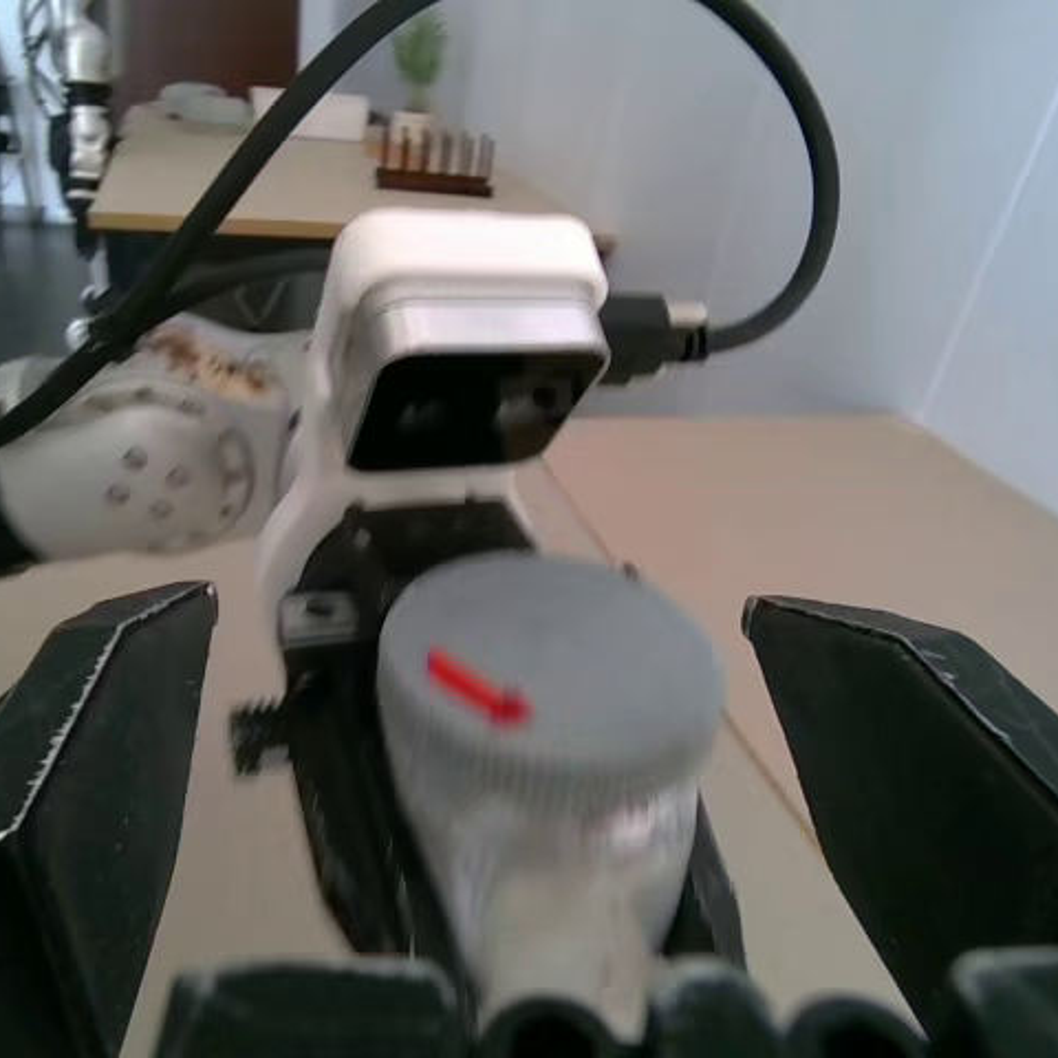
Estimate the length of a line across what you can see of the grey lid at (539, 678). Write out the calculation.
Actual size ≈ 4.3 cm
Opposite edges: (380, 659), (721, 701)
Size in the image = sqrt((721 - 380)^2 + (701 - 659)^2) = 344 px
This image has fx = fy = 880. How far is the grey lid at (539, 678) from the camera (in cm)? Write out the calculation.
Distance from the camera = focal length * actual size / size in the image = 880 * 4.3 / 344 = 11.0 cm
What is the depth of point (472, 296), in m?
0.131
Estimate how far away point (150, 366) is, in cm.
21.1
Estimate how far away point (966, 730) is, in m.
0.068
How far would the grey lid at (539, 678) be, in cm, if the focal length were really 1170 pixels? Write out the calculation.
Distance from the camera = focal length * actual size / size in the image = 1170 * 4.3 / 344 = 14.6 cm
